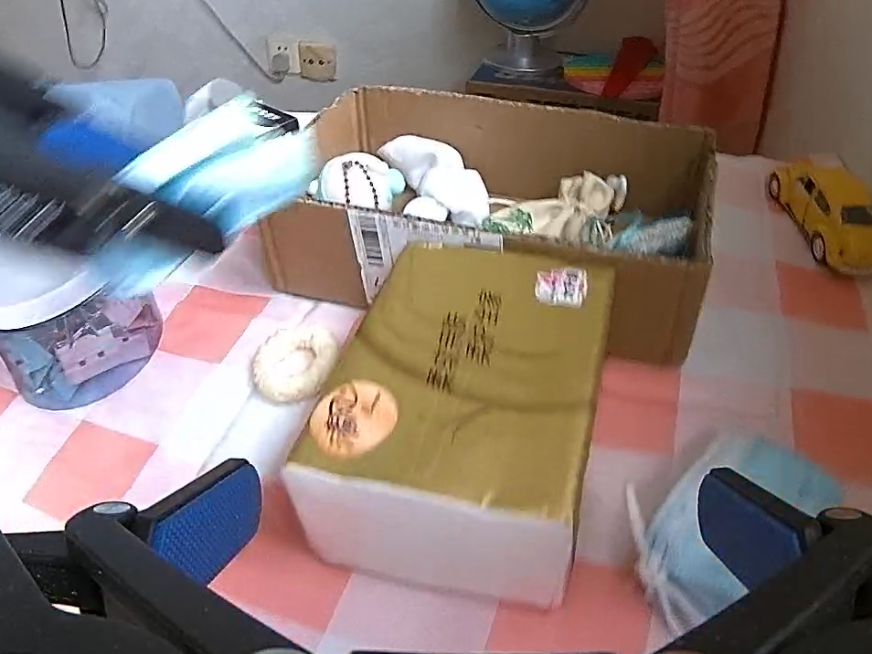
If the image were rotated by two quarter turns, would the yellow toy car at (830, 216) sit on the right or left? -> left
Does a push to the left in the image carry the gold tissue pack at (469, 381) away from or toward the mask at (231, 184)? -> toward
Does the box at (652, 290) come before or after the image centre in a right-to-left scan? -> before
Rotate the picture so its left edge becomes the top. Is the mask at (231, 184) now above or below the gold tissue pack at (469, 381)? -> above
